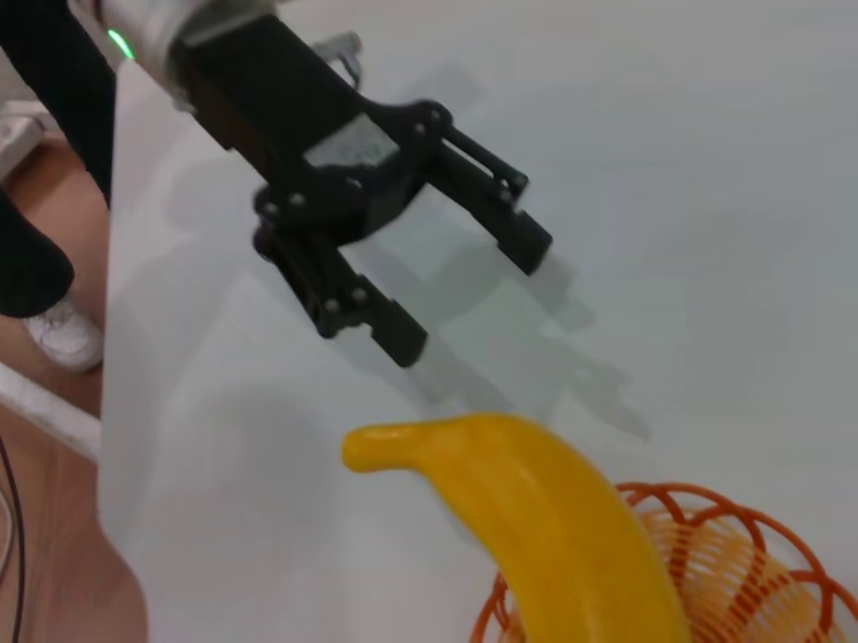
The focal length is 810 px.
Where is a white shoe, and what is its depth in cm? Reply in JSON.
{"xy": [60, 336], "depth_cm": 148.8}
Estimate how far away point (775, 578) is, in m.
0.270
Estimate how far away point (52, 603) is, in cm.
124.1
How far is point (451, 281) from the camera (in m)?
0.425
